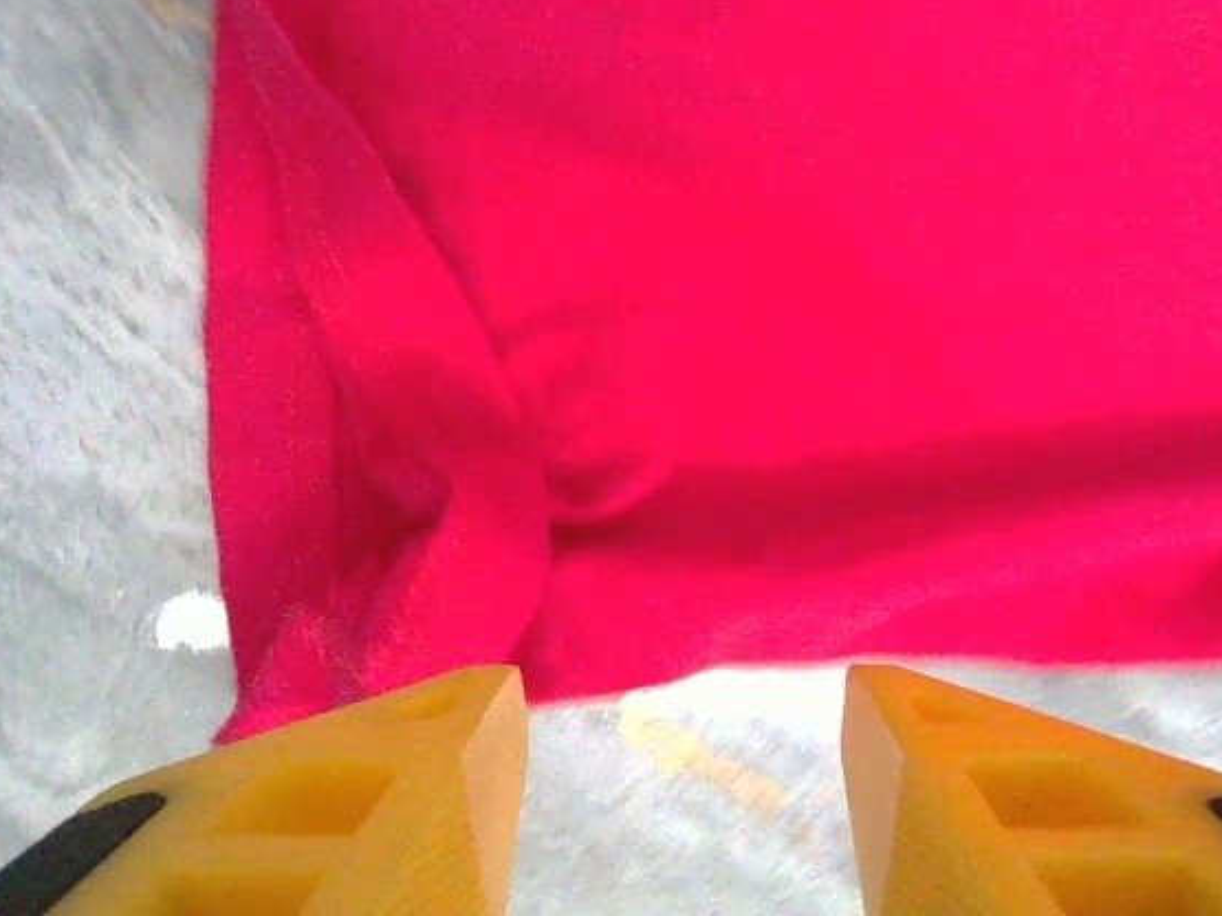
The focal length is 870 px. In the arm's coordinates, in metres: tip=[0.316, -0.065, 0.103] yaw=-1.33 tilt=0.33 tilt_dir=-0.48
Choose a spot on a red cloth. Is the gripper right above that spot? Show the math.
Red cloth: at (756, 260)
Going straight down, the gripper lands at: (588, 480)
Offset right in the image ≈ 0.035 m
Offset up in the image ≈ 0.044 m
Image right, in the arm's axes = (cos(yaw), sin(yaw)) = (cos(-1.33), sin(-1.33)) = (0.238, -0.971)
Image up, in the arm's axes = (-sin(yaw), cos(yaw)) = (0.971, 0.238)
Move = offset right × image right + offset up × image up = 0.035 × (0.238, -0.971) + 0.044 × (0.971, 0.238) = (0.051, -0.024) m
Target = tip + move = (0.316, -0.065) + (0.051, -0.024) = (0.367, -0.089) m
Length of the move = √(0.051² + (-0.024)²) = 0.056 m
Lined up (within 0.02 m)? 0.056 ≥ 0.02, so no
